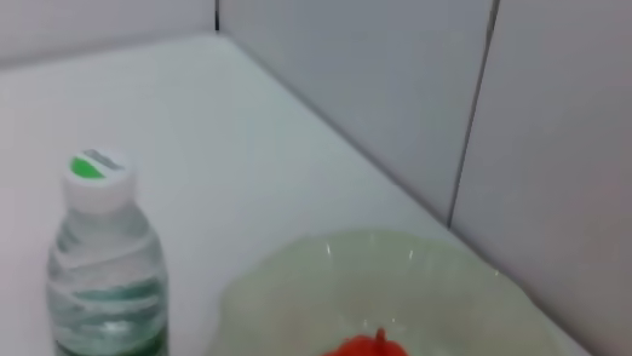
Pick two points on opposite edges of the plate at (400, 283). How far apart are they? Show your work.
Actual size ≈ 19.6 cm
Edge pixels: (220, 303), (533, 303)
Size in the image = 533 - 220 = 313 px
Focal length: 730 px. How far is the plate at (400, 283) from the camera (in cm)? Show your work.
Distance = focal length · actual size / size in the image = 730 · 19.6 / 313 = 45.7 cm
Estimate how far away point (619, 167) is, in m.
0.47
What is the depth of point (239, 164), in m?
0.64
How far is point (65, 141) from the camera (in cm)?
63.5
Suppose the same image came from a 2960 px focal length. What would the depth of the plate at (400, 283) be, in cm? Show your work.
Distance = focal length · actual size / size in the image = 2960 · 19.6 / 313 = 185.4 cm
